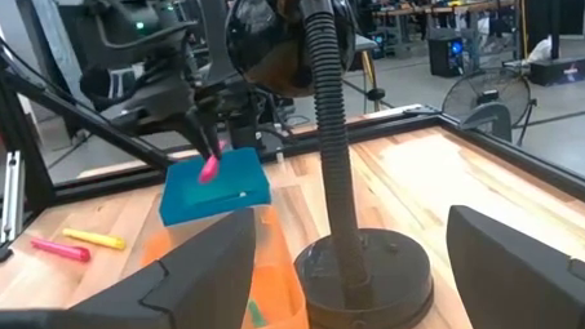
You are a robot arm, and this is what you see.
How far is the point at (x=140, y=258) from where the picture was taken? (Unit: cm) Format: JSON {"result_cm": 52.3}
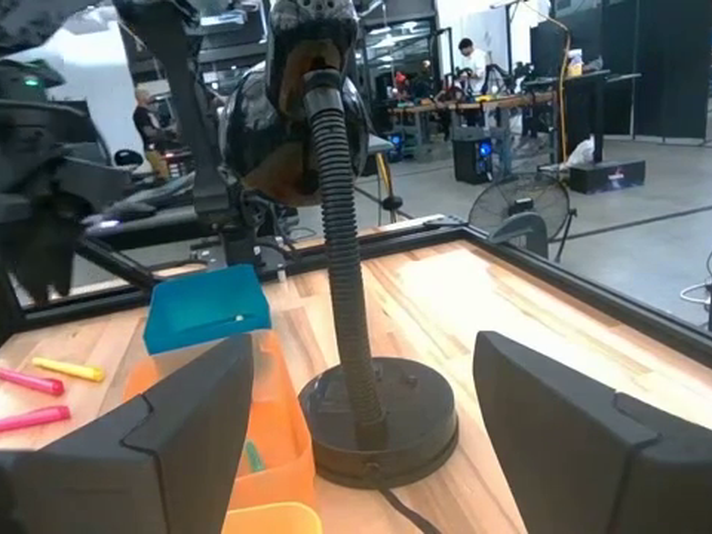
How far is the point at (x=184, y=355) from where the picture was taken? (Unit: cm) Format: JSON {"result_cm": 42.1}
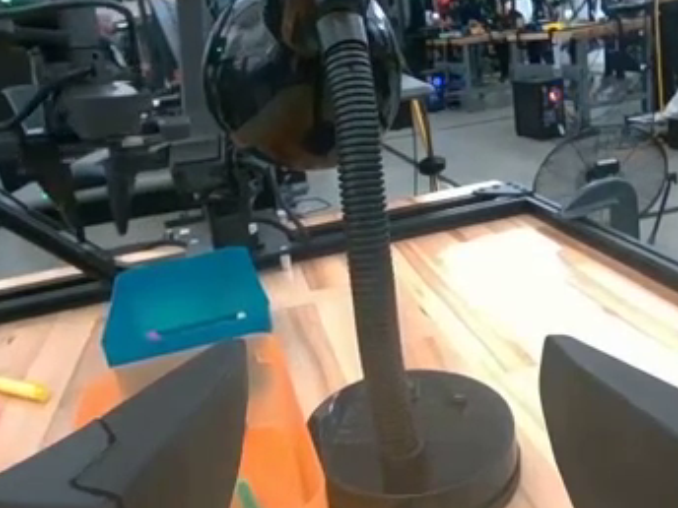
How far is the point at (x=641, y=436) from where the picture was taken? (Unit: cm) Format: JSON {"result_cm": 7.7}
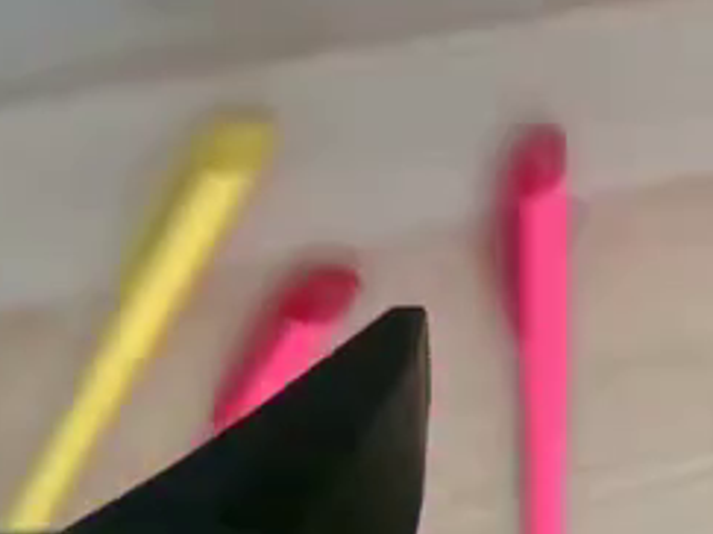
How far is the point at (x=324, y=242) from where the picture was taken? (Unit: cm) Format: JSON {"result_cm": 22.7}
